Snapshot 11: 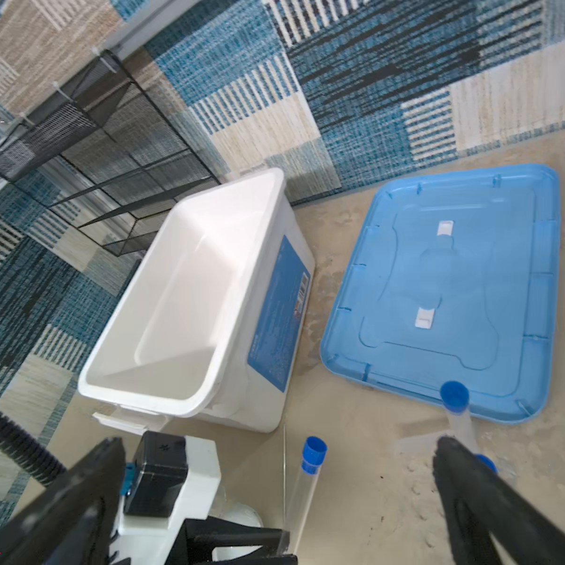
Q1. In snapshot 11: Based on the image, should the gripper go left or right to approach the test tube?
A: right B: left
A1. A

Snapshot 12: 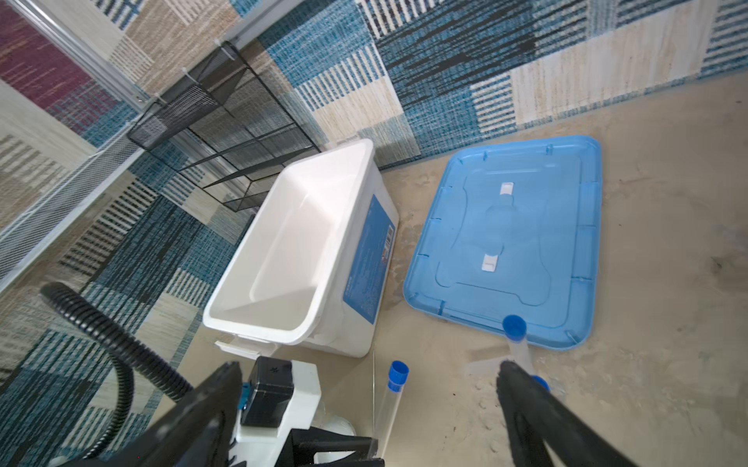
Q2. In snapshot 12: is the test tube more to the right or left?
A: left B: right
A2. B

